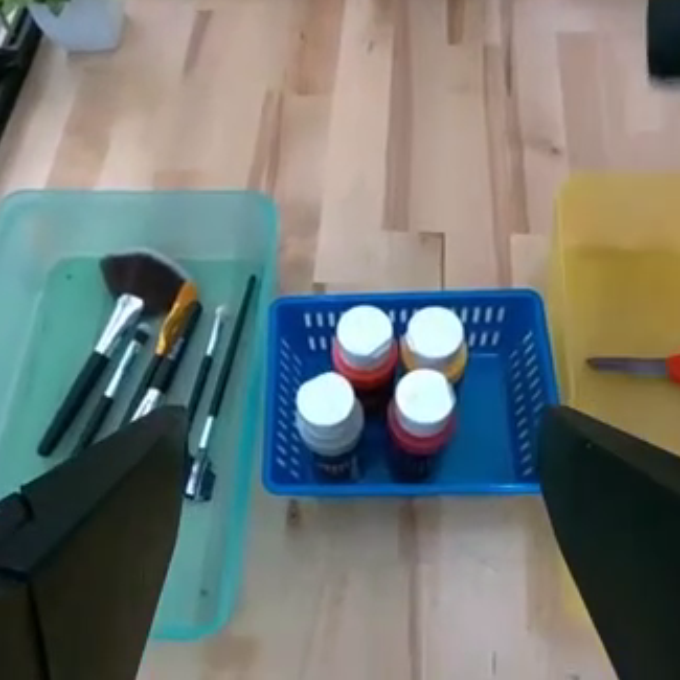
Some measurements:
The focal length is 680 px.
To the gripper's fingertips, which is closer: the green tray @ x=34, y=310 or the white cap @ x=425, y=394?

The white cap.

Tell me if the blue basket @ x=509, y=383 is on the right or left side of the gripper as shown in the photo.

Right.

